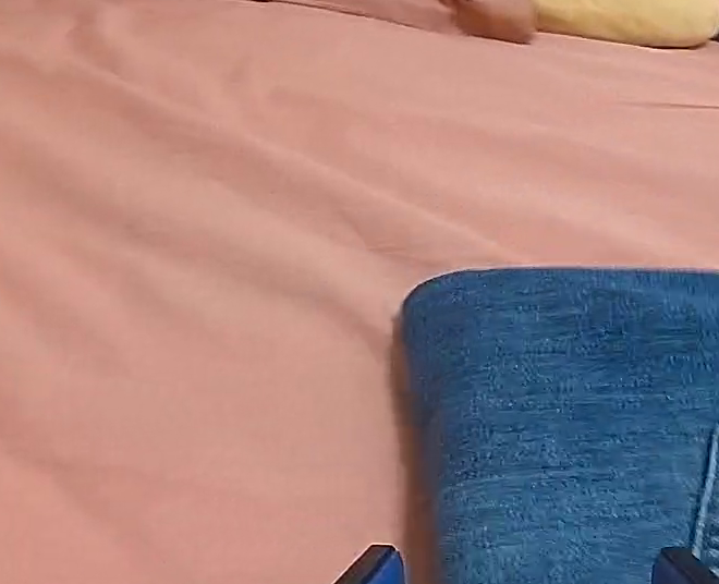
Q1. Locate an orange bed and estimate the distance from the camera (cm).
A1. (32, 296), 29.5cm

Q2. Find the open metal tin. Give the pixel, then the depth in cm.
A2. not visible

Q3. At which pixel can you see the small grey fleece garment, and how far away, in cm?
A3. no small grey fleece garment visible

